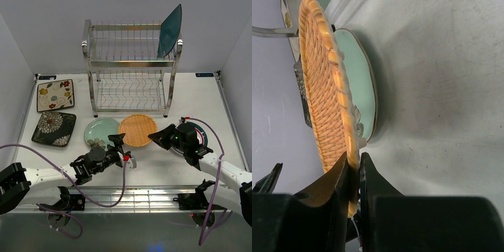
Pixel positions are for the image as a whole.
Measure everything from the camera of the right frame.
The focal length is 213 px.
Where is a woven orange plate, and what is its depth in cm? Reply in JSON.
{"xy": [323, 92], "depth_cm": 19.5}
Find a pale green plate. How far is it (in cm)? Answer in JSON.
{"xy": [357, 76], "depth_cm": 35.4}
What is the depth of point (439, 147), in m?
0.24
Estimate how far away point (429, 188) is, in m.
0.27
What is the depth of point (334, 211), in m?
0.06
